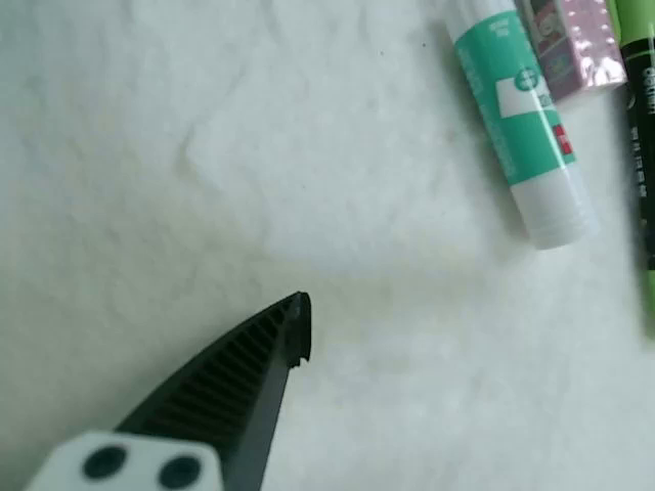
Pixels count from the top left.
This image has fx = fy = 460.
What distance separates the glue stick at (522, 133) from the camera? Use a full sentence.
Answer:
From the lens, the glue stick at (522, 133) is about 5.9in away.
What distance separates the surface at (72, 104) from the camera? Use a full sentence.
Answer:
From the lens, the surface at (72, 104) is about 5.5in away.
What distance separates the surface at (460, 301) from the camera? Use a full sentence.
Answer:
From the lens, the surface at (460, 301) is about 6.1in away.
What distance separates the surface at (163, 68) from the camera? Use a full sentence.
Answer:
From the lens, the surface at (163, 68) is about 5.7in away.
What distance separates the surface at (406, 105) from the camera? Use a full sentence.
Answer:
From the lens, the surface at (406, 105) is about 6.2in away.
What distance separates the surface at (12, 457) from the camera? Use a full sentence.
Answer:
From the lens, the surface at (12, 457) is about 4.9in away.
